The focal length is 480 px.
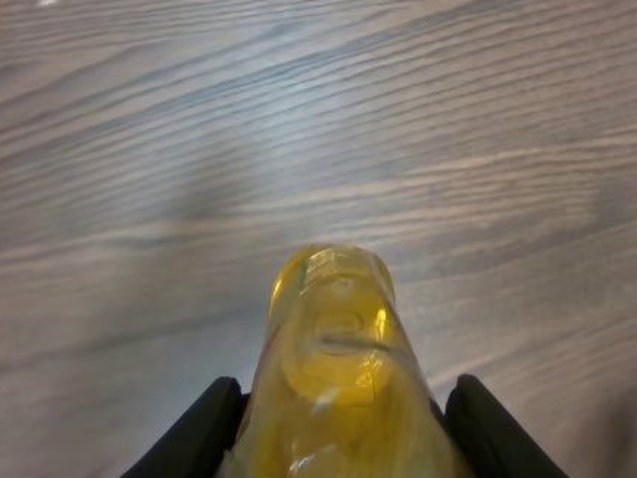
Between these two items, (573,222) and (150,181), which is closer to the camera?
(150,181)

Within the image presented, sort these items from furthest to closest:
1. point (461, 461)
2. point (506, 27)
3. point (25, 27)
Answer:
point (506, 27) → point (25, 27) → point (461, 461)

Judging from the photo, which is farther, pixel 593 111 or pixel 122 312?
pixel 593 111

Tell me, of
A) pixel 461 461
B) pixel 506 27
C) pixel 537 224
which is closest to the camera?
pixel 461 461

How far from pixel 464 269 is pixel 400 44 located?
0.181 m

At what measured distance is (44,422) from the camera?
34.4cm

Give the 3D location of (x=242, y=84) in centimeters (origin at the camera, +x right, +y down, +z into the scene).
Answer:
(-5.4, -10.9, 33.7)

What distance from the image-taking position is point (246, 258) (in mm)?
353

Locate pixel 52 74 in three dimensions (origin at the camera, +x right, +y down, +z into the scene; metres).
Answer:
(-0.175, -0.108, 0.317)

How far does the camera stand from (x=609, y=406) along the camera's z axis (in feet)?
1.387

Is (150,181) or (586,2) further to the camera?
(586,2)

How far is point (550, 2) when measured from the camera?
366mm

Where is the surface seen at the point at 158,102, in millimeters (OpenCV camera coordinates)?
(-110, -94, 330)

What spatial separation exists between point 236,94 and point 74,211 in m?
0.136

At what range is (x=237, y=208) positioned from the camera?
1.139 ft

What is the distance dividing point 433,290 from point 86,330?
0.259 m

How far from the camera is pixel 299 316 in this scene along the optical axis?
10.6 cm

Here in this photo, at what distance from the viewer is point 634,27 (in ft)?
1.248

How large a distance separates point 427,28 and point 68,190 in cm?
28.1

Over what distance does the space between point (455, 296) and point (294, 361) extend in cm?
31.5

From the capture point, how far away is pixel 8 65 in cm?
31.2

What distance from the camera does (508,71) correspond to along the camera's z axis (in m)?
0.367

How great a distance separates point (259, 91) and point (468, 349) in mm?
262
